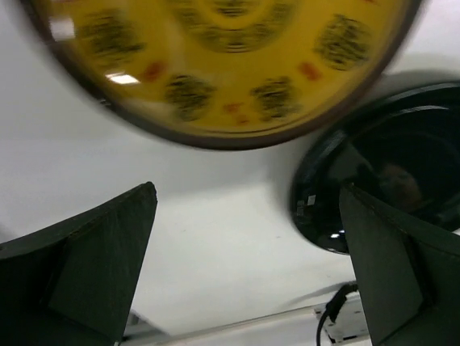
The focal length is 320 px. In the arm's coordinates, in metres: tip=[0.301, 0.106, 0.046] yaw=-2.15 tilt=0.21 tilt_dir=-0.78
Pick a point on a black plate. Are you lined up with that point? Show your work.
Black plate: pixel (431, 149)
Where the gripper would land: (246, 142)
Error right in the image ≈ 0.110 m
Error up in the image ≈ -0.009 m
Image right, in the arm's axes = (cos(yaw), sin(yaw)) = (cos(-2.15), sin(-2.15)) = (-0.547, -0.837)
Image up, in the arm's axes = (-sin(yaw), cos(yaw)) = (0.837, -0.547)
Move = error right * image right + error up * image up = 0.110 * (-0.547, -0.837) + (-0.009) * (0.837, -0.547) = (-0.068, -0.087) m
New position = tip + move = (0.301, 0.106) + (-0.068, -0.087) = (0.233, 0.019) m
Distance to move = sqrt((-0.068)^2 + (-0.087)^2) = 0.110 m
Lined up (within 0.02 m)? 0.110 >= 0.02, so no
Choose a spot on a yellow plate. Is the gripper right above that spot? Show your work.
Yellow plate: pixel (214, 52)
Where the gripper would land: (246, 142)
Error right in the image ≈ -0.013 m
Error up in the image ≈ 0.054 m
Image right, in the arm's axes = (cos(yaw), sin(yaw)) = (cos(-2.15), sin(-2.15)) = (-0.547, -0.837)
Image up, in the arm's axes = (-sin(yaw), cos(yaw)) = (0.837, -0.547)
Move = error right * image right + error up * image up = -0.013 * (-0.547, -0.837) + 0.054 * (0.837, -0.547) = (0.052, -0.019) m
New position = tip + move = (0.301, 0.106) + (0.052, -0.019) = (0.353, 0.087) m
Distance to move = sqrt(0.052^2 + (-0.019)^2) = 0.055 m
Lined up (within 0.02 m)? 0.055 >= 0.02, so no
